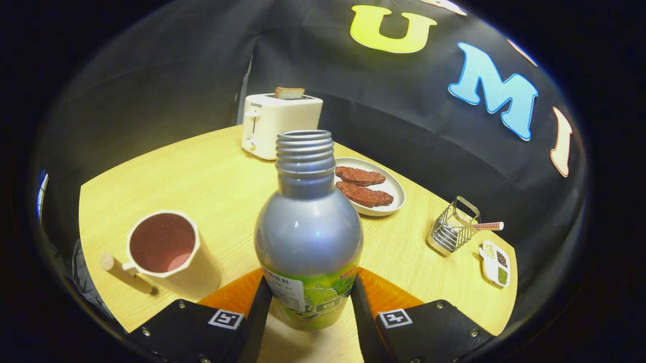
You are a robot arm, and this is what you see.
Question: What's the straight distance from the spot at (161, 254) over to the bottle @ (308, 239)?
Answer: My estimate is 20.0 cm.

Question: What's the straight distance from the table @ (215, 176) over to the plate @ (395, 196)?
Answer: My estimate is 37.8 cm.

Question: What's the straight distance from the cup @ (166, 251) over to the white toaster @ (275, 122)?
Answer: My estimate is 34.3 cm.

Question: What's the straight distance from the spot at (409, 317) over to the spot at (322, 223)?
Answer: My estimate is 7.0 cm.

